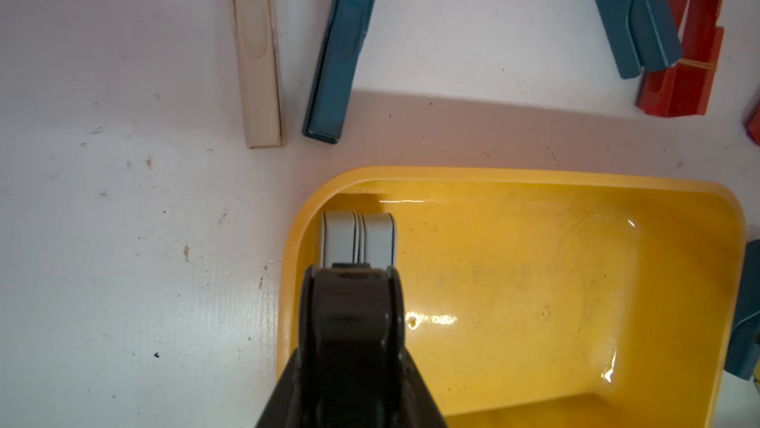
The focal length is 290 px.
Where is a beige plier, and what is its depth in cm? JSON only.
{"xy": [256, 40], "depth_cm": 17.3}
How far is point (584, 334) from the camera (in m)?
0.29
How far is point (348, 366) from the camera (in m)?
0.07
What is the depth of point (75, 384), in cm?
20.4
